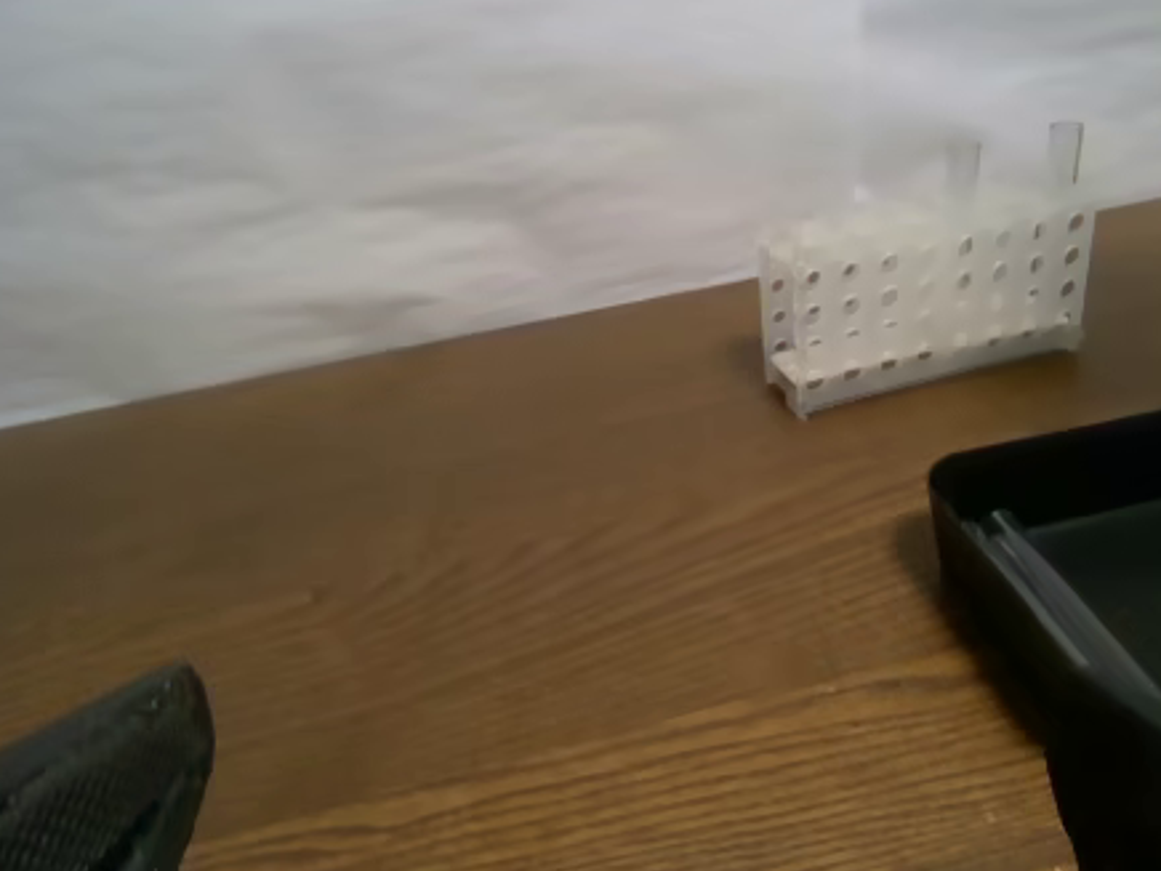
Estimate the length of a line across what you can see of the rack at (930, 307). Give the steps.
Real size ≈ 18.5 cm
Edge pixels: (760, 313), (1094, 230)
Size in the image = √((1094 - 760)² + (313 - 230)²) = 344 px
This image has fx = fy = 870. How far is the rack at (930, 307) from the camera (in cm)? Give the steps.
Distance = focal length · real size / size in the image = 870 · 18.5 / 344 = 46.8 cm
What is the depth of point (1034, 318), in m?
0.49
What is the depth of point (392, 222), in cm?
59.2
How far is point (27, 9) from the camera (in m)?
0.50
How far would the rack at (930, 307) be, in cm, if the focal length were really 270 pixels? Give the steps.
Distance = focal length · real size / size in the image = 270 · 18.5 / 344 = 14.5 cm
